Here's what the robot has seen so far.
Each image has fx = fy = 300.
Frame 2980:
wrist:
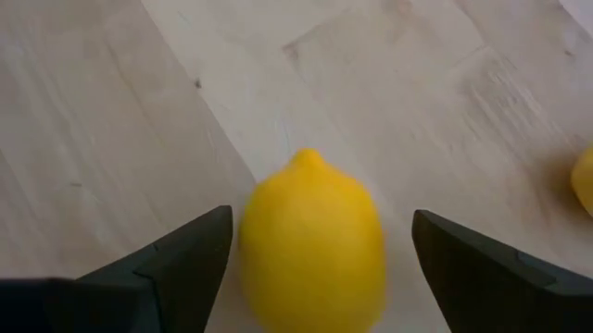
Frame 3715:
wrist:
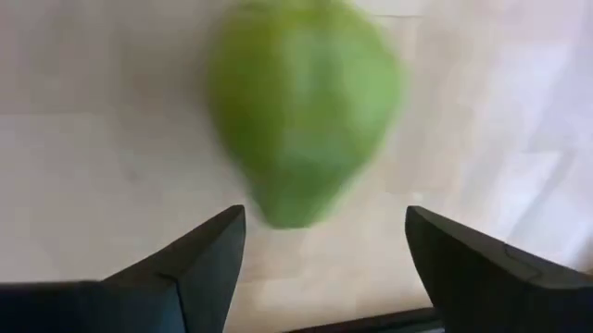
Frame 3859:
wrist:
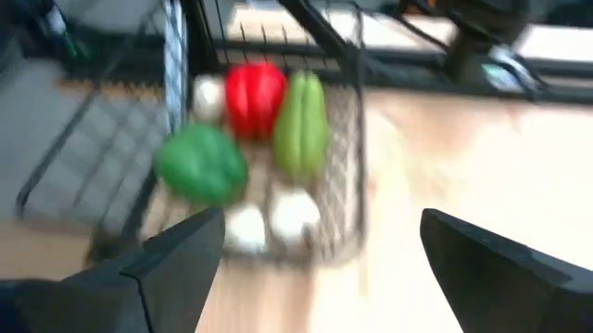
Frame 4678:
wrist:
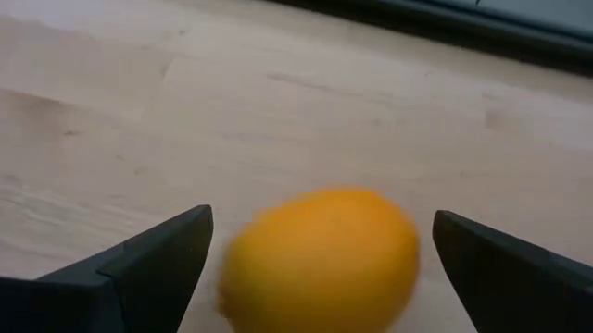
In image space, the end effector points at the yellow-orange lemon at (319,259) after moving down.
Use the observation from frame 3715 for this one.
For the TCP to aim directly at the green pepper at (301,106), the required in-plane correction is 1 cm left and 3 cm up.
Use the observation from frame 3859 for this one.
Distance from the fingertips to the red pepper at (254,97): 23 cm.
